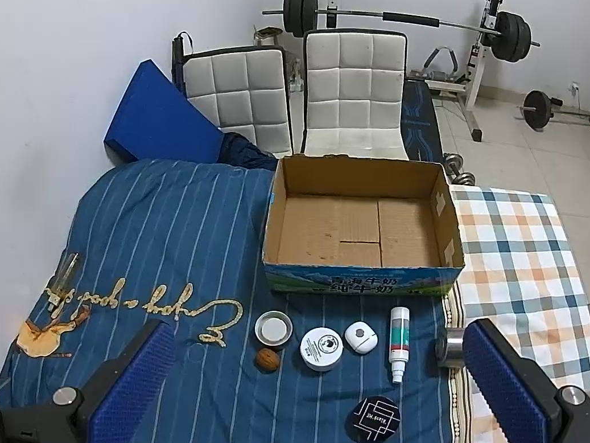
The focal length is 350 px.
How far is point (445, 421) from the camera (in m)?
0.470
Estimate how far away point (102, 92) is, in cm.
72.4
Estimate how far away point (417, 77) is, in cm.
222.6
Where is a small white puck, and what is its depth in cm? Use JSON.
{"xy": [361, 336], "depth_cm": 55.9}
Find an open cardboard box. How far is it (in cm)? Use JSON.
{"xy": [364, 283], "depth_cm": 58.0}
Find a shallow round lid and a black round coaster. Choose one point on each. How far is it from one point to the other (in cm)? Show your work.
Shallow round lid: at (274, 328), depth ~ 57.0 cm
Black round coaster: at (374, 419), depth ~ 46.2 cm
Difference in the image plane ~ 19.7 cm
Depth difference = 57.0 - 46.2 = 10.8 cm
Total distance = sqrt(difference in the image plane**2 + depth difference**2) = sqrt(19.7**2 + 10.8**2) = 22.5 cm
